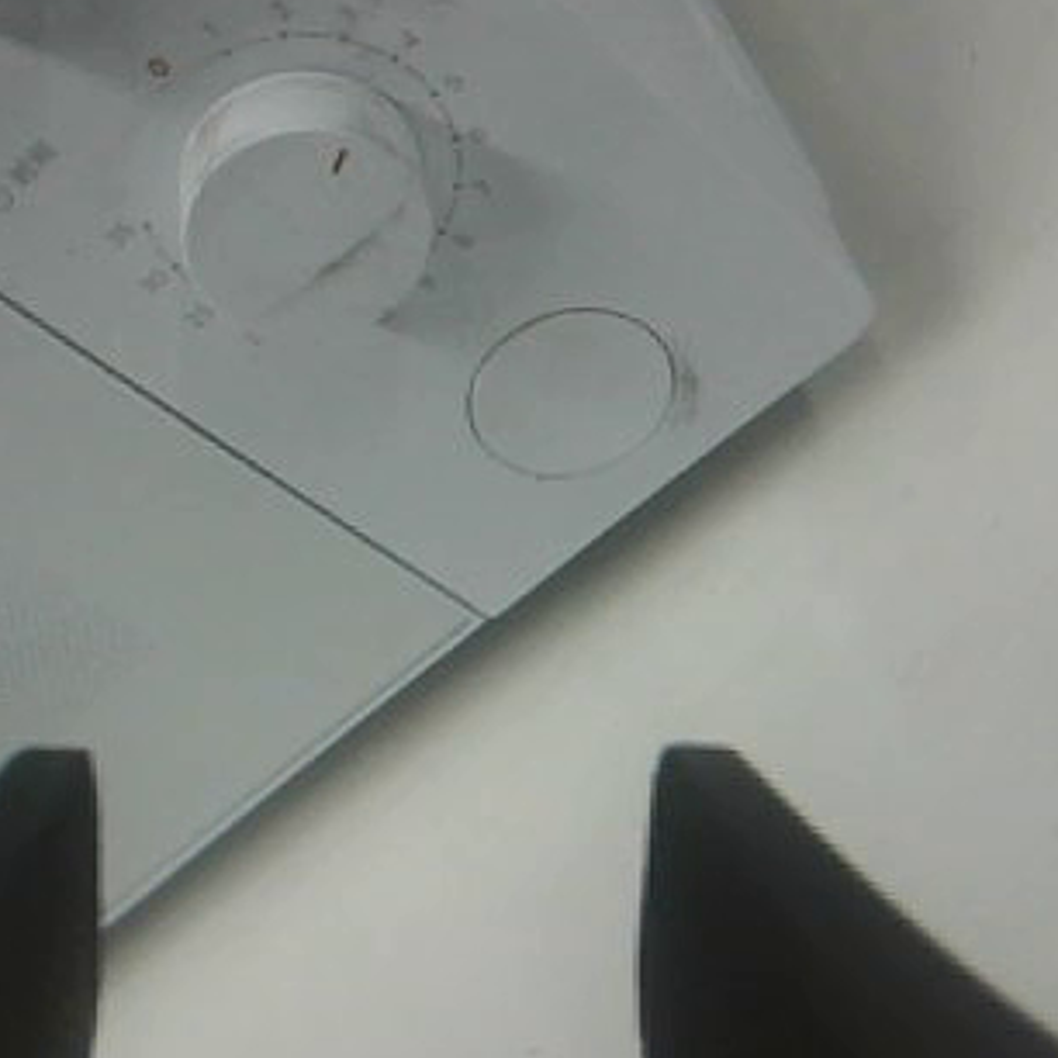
1. will need to grip the round button at pixel (575, 388), how wide is it
Give it in cm.
roughly 3.5 centimetres
2. Where along the depth axis is the round button at pixel (575, 388), counting from the camera (cm)?
roughly 28.8 centimetres
